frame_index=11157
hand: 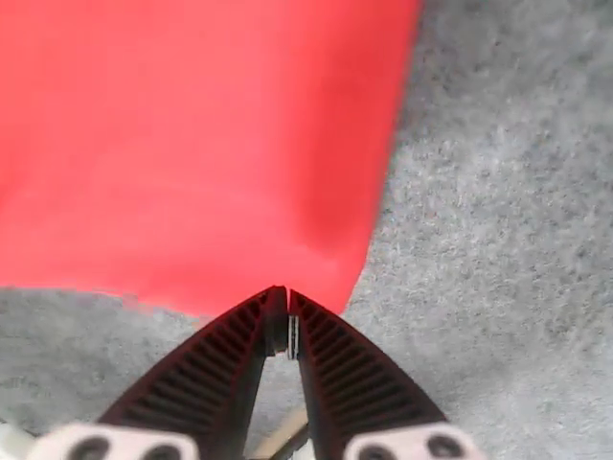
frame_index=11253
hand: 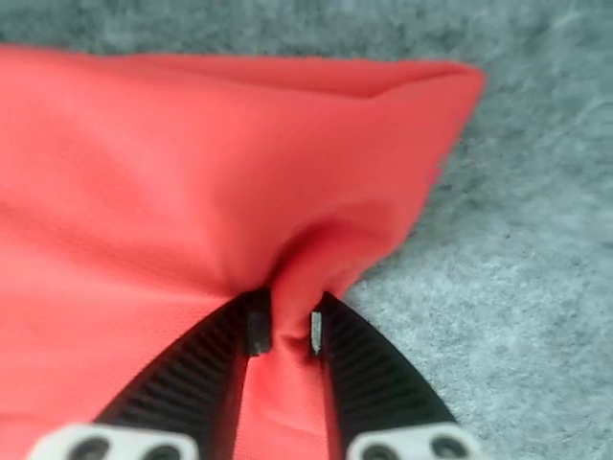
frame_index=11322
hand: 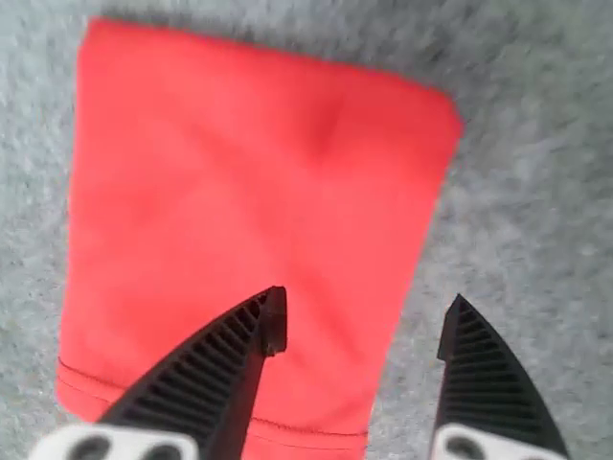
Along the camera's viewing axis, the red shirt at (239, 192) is 192 millimetres out.
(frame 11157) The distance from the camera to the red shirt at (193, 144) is 149 millimetres.
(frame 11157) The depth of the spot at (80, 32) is 131 millimetres.
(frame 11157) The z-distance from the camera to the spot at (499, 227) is 172 millimetres.
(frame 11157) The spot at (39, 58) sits 135 millimetres from the camera.
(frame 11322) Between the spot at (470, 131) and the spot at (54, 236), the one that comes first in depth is the spot at (470, 131).
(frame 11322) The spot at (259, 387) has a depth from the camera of 216 millimetres.
